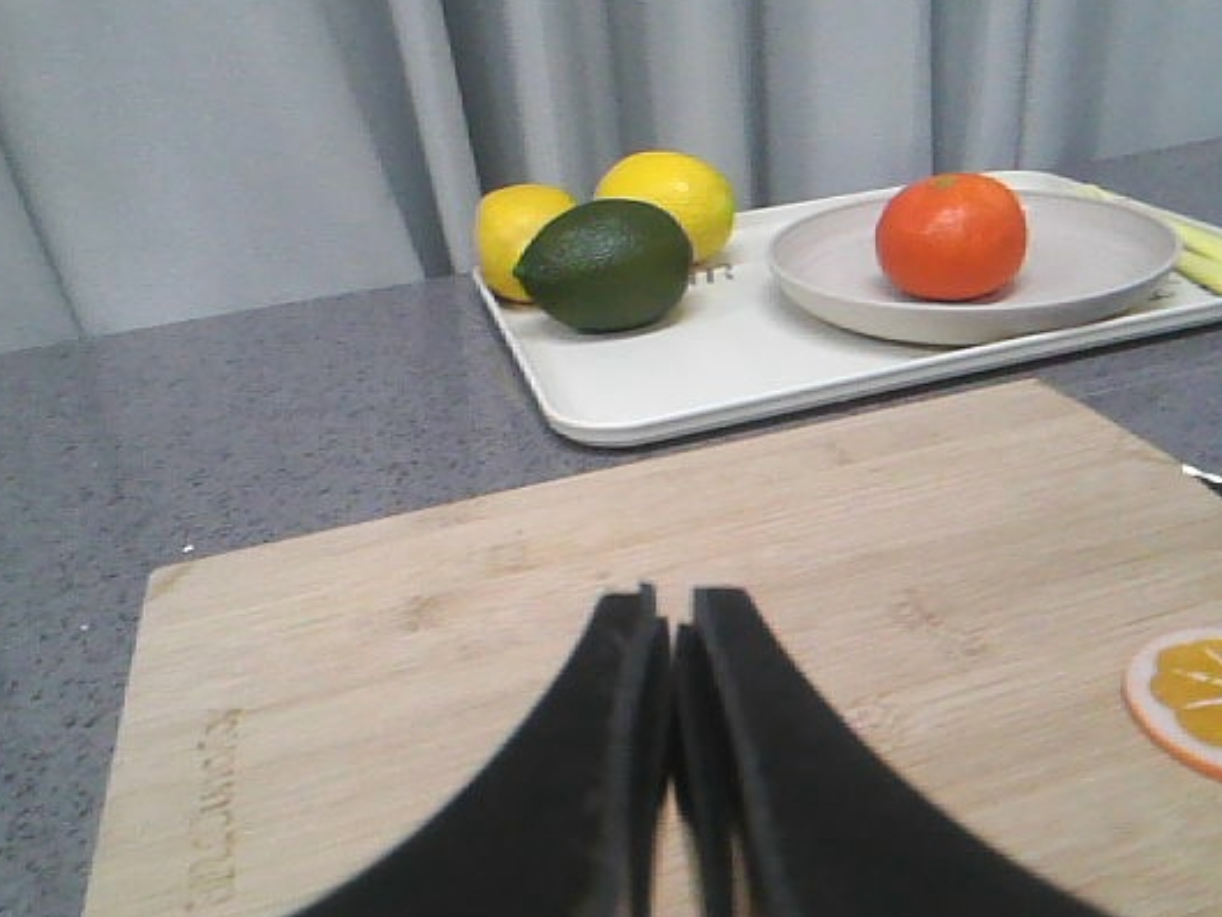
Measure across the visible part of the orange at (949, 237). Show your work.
Physical size: about 6.9 cm
Edges: (876, 237), (1026, 237)
Size in the image = 1026 - 876 = 150 px
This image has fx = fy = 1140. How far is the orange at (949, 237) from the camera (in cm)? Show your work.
Depth = focal length * physical size / size in the image = 1140 * 6.9 / 150 = 52.4 cm
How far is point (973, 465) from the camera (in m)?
0.387
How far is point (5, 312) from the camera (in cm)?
60.2
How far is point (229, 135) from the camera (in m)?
0.608
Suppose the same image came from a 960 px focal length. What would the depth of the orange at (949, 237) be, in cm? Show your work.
Depth = focal length * physical size / size in the image = 960 * 6.9 / 150 = 44.2 cm
